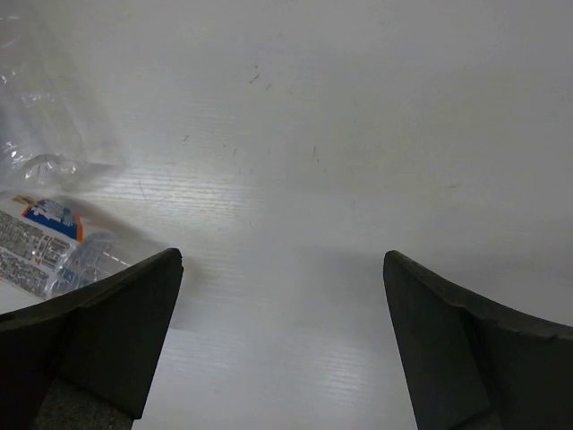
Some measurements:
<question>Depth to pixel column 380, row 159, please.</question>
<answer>30.3cm</answer>
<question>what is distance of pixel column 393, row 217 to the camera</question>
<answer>30.1cm</answer>
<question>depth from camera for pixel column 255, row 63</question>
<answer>31.1cm</answer>
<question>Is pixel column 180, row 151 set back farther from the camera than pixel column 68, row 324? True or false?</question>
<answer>true</answer>
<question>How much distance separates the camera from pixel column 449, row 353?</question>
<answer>8.5cm</answer>
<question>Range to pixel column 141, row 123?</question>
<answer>31.6cm</answer>
